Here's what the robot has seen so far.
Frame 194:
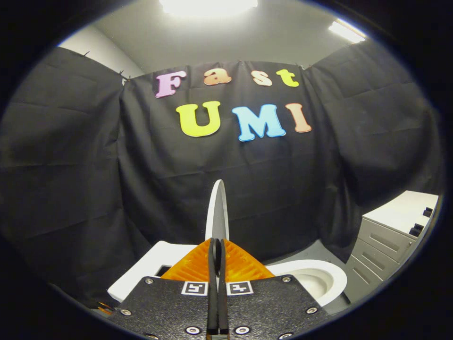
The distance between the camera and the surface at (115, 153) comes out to 89.8 cm.
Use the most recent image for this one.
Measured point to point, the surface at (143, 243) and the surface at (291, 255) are 124.3 cm apart.
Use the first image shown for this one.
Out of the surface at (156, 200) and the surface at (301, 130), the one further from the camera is the surface at (301, 130).
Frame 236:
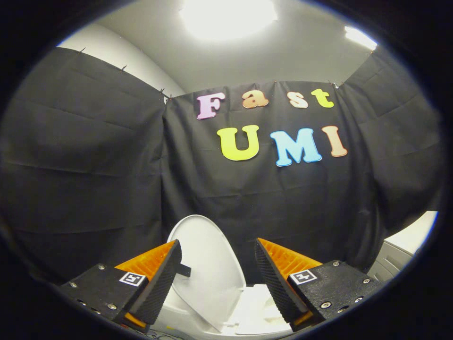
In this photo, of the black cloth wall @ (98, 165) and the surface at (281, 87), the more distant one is the surface at (281, 87).
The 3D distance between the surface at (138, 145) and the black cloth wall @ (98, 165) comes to 36.9 cm.
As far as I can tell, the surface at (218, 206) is 103.3 cm from the camera.
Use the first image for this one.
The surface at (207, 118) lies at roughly 102.6 cm from the camera.
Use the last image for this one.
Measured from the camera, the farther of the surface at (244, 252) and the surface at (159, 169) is the surface at (159, 169).
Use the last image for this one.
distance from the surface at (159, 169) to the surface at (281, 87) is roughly 136.8 cm
